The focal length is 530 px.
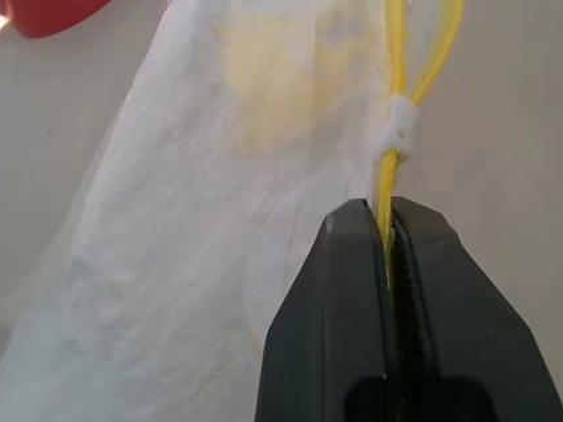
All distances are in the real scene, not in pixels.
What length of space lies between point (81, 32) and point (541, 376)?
0.391 m

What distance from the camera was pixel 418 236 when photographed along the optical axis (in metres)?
0.076

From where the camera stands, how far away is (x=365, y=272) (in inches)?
2.78

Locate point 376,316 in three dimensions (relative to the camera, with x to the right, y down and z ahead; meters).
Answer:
(0.012, 0.013, 0.065)

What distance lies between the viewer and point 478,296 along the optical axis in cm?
6.7

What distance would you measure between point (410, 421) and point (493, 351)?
0.046 feet

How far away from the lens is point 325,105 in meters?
0.146

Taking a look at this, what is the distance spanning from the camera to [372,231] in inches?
3.06

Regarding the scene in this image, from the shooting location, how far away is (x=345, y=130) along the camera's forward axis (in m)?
0.138

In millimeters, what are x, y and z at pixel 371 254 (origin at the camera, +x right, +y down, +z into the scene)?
(13, 6, 73)

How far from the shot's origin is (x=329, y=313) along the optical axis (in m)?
0.065

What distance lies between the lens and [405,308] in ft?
0.233

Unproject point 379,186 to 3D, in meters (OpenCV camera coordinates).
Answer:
(0.017, -0.004, 0.089)

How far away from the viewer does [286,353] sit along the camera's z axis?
64mm
